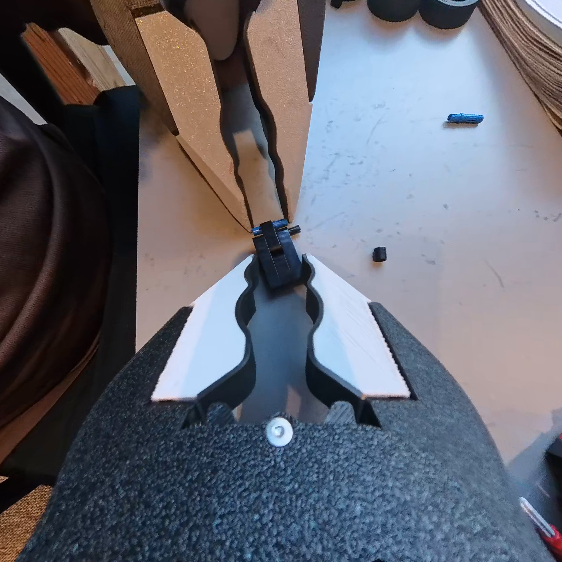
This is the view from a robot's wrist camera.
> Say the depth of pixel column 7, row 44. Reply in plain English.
From the lens, pixel column 7, row 44 is about 28.5 centimetres away.
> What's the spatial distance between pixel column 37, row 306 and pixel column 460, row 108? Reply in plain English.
Taking depth into account, pixel column 37, row 306 and pixel column 460, row 108 are 35.2 centimetres apart.
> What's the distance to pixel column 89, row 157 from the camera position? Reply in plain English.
In camera coordinates, pixel column 89, row 157 has a depth of 28.2 centimetres.
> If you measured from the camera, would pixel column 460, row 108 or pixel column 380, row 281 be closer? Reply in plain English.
Between pixel column 460, row 108 and pixel column 380, row 281, the one closer to the camera is pixel column 380, row 281.
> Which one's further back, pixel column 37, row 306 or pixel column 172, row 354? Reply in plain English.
Of pixel column 37, row 306 and pixel column 172, row 354, the one with the larger depth is pixel column 37, row 306.
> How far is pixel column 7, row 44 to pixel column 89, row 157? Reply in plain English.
A straight line from pixel column 7, row 44 to pixel column 89, row 157 would be 17.2 centimetres long.
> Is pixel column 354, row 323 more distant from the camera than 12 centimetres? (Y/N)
N.
